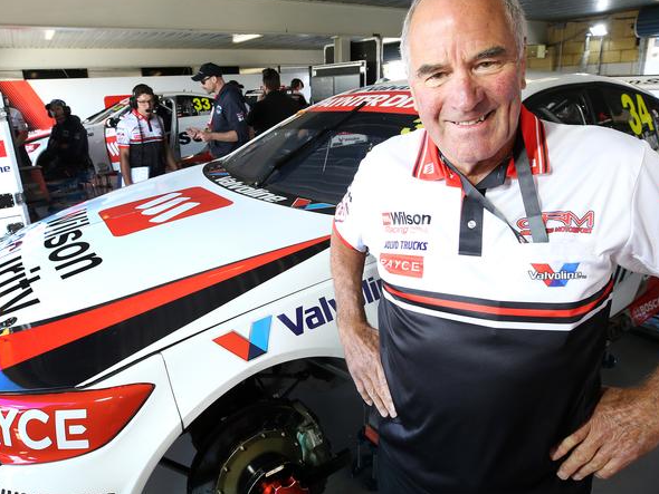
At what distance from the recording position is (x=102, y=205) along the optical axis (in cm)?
217

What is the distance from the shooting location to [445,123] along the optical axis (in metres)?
0.88

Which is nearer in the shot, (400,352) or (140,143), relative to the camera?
(400,352)

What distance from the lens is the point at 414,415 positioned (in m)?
0.98

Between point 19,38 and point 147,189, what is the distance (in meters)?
14.5

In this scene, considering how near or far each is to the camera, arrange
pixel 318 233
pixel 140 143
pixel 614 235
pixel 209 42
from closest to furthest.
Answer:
1. pixel 614 235
2. pixel 318 233
3. pixel 140 143
4. pixel 209 42

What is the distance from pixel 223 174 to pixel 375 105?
2.59 ft

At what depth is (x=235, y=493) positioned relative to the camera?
142 centimetres

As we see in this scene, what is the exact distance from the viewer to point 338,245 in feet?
3.99

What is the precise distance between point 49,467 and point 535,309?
108 centimetres

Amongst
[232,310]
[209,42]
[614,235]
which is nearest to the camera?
[614,235]

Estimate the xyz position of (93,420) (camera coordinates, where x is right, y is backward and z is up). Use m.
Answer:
(-0.52, -1.13, -0.39)

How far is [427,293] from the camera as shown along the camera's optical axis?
2.95 feet

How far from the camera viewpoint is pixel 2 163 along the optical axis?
4235 millimetres

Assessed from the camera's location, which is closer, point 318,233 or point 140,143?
point 318,233

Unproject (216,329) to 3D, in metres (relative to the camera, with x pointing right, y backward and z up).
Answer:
(-0.28, -1.28, -0.21)

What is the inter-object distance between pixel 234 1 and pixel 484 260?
9.25 m

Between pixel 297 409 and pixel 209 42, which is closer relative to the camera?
pixel 297 409

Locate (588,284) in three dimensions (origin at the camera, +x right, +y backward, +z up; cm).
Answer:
(42, -81, -6)

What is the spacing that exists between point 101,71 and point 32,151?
37.8 feet

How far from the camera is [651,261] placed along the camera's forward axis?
832mm

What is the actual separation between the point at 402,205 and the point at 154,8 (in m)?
8.56

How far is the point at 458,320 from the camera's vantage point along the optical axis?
2.83ft
